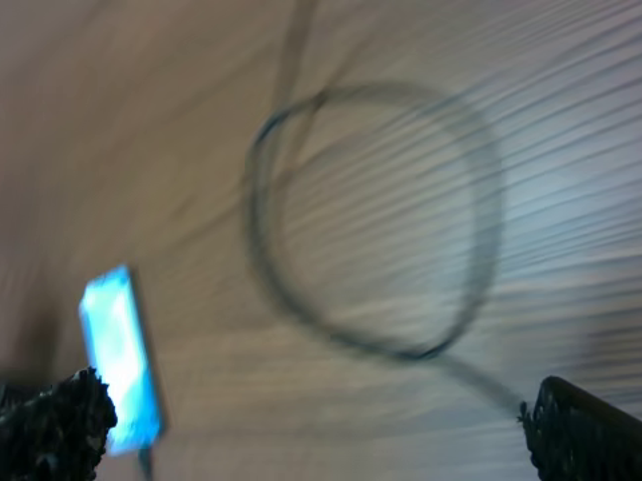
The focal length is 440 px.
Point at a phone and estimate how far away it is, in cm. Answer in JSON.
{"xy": [118, 354], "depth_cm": 40.8}
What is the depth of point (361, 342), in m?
0.30
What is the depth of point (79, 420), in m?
0.08
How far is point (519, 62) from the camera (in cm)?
25.5
